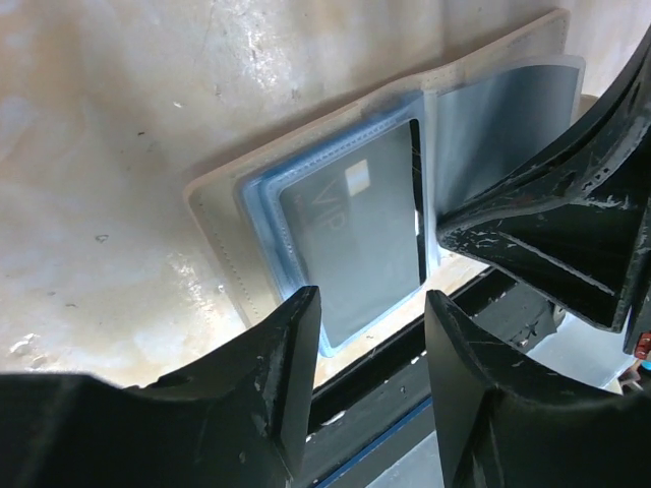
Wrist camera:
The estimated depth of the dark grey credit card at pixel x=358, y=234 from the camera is 164 mm.
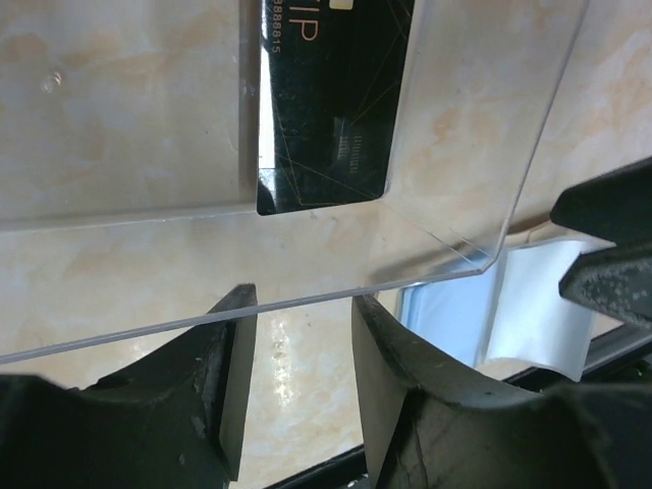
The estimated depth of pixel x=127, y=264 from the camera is 157 mm.
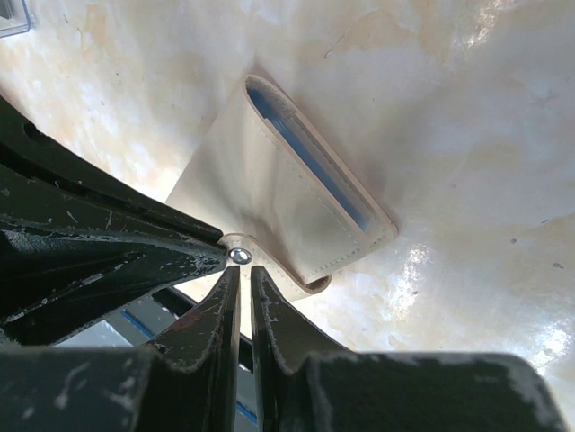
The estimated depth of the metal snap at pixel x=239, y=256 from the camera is 157 mm.
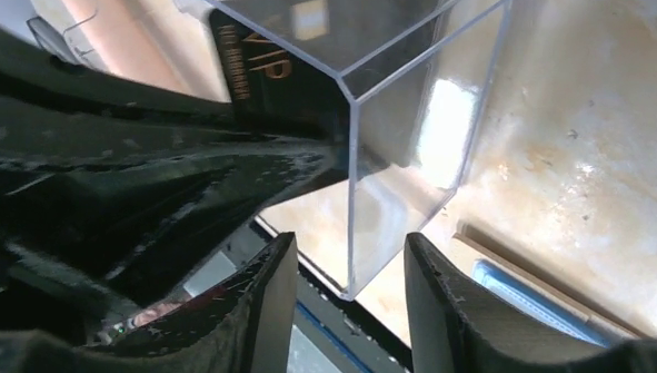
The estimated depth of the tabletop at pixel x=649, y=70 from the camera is 106 mm.
